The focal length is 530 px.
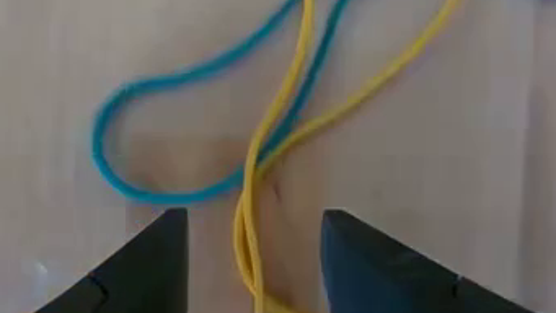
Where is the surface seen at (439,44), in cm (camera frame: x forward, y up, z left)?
(11.8, 2.4, -3.4)

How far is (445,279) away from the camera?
7.8 cm

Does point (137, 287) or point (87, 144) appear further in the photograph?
point (87, 144)

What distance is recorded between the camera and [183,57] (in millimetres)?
114

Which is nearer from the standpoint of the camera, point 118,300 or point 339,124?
point 118,300

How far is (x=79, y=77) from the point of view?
11.2 cm

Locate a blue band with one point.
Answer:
(206,110)

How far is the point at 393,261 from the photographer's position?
0.084 metres

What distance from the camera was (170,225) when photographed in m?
0.094

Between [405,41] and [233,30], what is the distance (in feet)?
0.121

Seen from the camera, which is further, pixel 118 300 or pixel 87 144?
pixel 87 144

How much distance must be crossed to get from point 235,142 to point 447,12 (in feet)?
0.175

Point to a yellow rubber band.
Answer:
(367, 22)

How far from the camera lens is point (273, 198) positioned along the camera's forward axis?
119 mm

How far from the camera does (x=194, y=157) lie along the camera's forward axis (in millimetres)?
116

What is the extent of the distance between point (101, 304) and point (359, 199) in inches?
2.71

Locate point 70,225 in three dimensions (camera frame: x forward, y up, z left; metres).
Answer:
(0.116, -0.016, 0.047)

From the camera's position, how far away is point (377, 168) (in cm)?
12.0

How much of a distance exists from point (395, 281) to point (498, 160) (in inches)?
2.24
